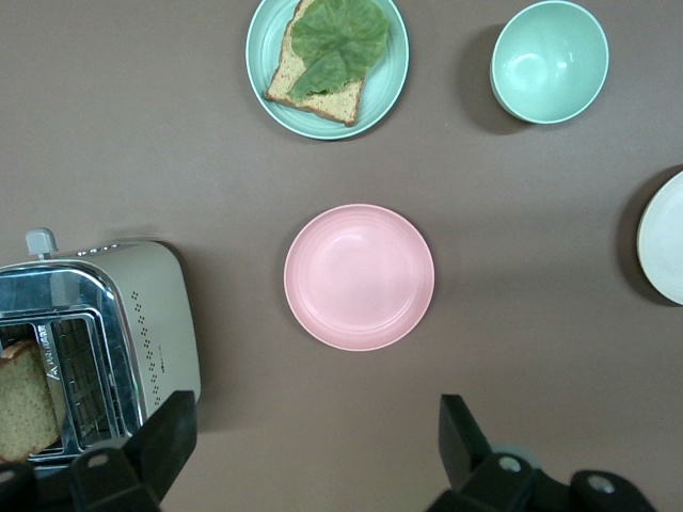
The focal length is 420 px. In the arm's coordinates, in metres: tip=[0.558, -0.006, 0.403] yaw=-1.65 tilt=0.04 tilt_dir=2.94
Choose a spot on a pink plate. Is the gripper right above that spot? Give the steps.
Pink plate: pixel (359, 267)
Spot straight below the gripper: (339, 269)
Gap right in the picture: about 0.027 m
Gap up in the picture: about 0.002 m
Picture right, in the arm's axes = (cos(yaw), sin(yaw)) = (cos(-1.65), sin(-1.65)) = (-0.079, -0.997)
Picture up, in the arm's axes = (-sin(yaw), cos(yaw)) = (0.997, -0.079)
Move = gap right * picture right + gap up * picture up = 0.027 * (-0.079, -0.997) + 0.002 * (0.997, -0.079) = (0.000, -0.027) m
New position = tip + move = (0.558, -0.006) + (0.000, -0.027) = (0.558, -0.033) m
Distance to move = sqrt(0.000^2 + (-0.027)^2) = 0.027 m
Lined up (within 0.02 m)? 0.027 >= 0.02, so no
